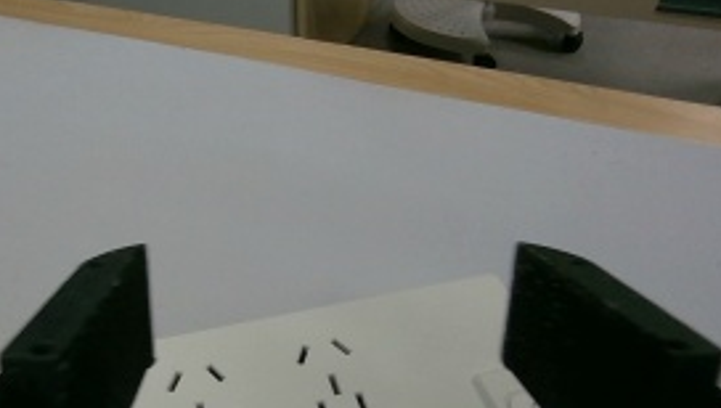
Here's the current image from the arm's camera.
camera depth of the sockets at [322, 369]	7.5 inches
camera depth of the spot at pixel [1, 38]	17.6 inches
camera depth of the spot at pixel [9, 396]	2.5 inches
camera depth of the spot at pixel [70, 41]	17.6 inches
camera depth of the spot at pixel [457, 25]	72.9 inches
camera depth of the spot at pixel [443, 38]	71.6 inches
